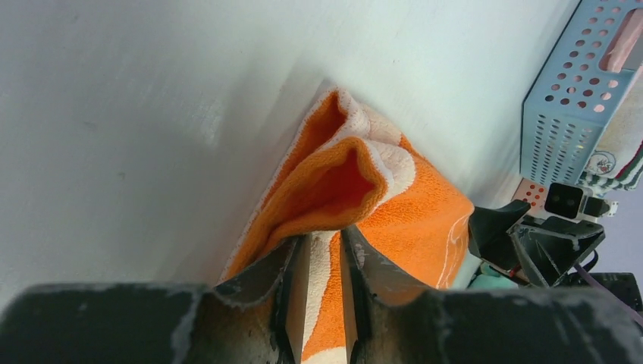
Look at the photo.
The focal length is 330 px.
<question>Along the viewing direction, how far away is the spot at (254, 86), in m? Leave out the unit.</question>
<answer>0.104</answer>
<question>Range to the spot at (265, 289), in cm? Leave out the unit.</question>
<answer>7.3</answer>
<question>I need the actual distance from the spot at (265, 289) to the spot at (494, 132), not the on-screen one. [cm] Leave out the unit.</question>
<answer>34.0</answer>
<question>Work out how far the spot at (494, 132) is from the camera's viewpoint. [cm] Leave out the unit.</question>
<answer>34.3</answer>
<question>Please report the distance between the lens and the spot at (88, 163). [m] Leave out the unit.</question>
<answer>0.079</answer>
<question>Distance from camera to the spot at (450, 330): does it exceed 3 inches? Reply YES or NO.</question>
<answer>NO</answer>
